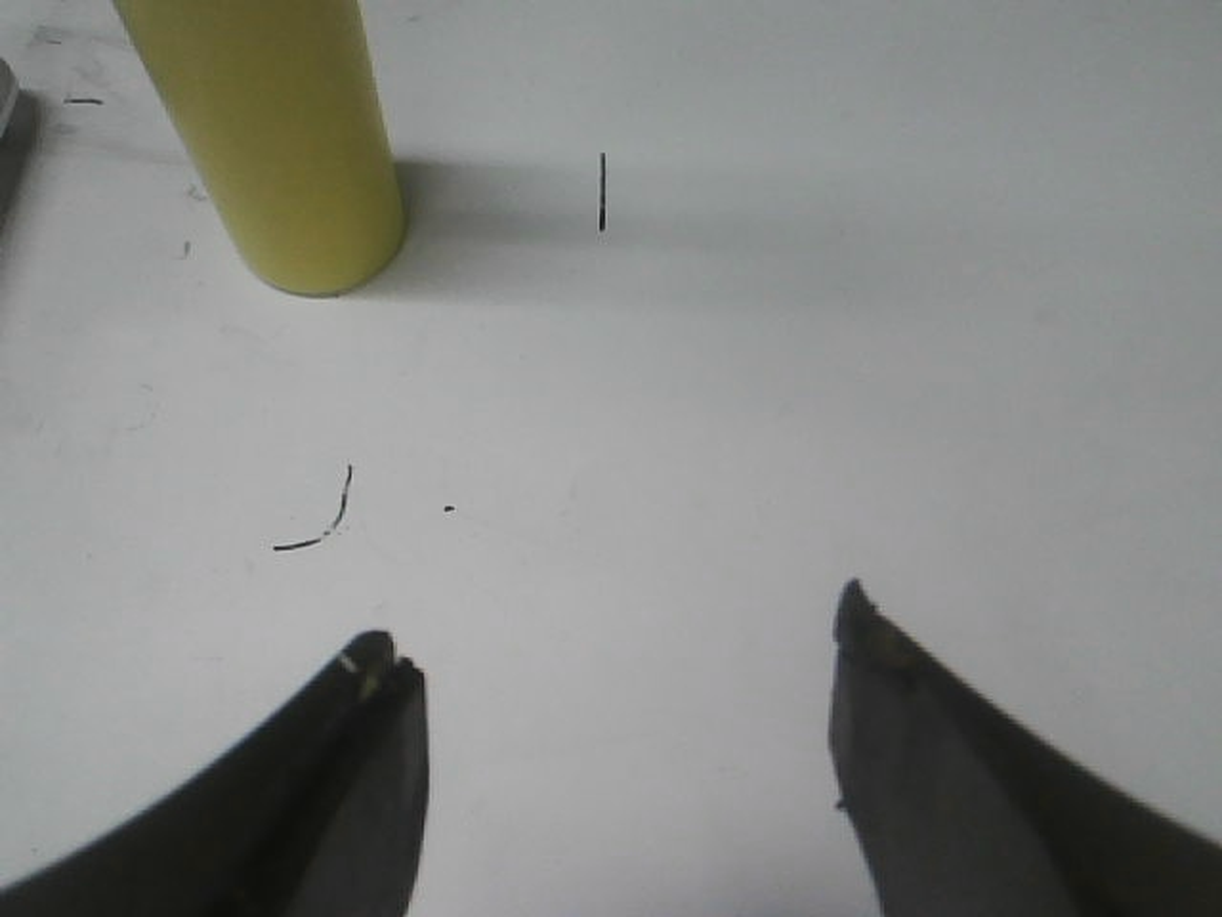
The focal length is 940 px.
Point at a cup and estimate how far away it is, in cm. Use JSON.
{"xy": [264, 81], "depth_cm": 25.3}
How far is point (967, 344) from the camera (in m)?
0.352
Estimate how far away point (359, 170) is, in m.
0.303
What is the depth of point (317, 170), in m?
0.288
